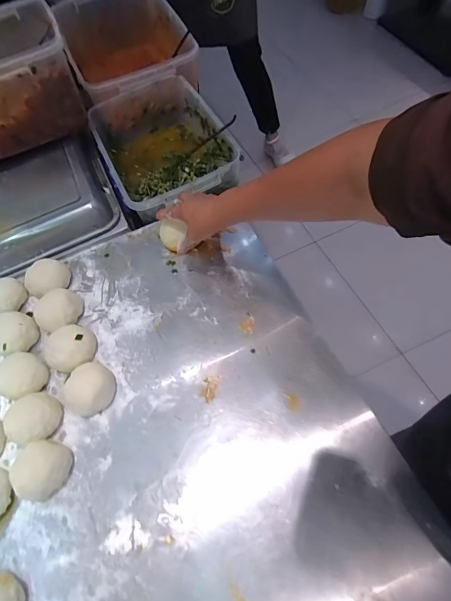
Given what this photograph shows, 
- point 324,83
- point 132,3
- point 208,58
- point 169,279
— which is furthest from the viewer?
point 324,83

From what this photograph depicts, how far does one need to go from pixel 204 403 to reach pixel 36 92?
0.647 m

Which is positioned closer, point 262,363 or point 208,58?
point 262,363

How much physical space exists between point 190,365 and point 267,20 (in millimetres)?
2028

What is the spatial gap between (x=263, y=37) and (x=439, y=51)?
987 mm

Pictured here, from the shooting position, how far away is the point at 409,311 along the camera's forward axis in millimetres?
1268

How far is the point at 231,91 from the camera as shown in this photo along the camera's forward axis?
1.523 metres

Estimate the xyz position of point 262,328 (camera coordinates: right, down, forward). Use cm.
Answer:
(5.7, 4.7, 55.2)

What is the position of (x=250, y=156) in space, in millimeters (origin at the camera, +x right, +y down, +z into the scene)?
(117, -677, 1733)

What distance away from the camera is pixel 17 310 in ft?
1.963

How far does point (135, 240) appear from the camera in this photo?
663 millimetres

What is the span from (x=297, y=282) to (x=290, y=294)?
0.161ft

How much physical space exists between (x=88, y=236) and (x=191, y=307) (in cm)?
25.2

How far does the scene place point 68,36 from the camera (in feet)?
3.407

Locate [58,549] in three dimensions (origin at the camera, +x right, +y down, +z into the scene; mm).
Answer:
(-214, 320, 419)

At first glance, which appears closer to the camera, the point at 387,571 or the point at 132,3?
the point at 387,571

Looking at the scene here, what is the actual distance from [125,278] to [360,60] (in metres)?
2.003

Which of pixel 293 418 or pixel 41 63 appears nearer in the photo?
pixel 293 418

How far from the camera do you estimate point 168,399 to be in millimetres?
507

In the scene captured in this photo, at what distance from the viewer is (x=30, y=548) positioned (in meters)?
0.422

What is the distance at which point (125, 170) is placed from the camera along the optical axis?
2.867ft

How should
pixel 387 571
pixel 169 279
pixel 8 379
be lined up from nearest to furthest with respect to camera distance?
pixel 387 571, pixel 8 379, pixel 169 279

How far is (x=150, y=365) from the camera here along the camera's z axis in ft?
1.756
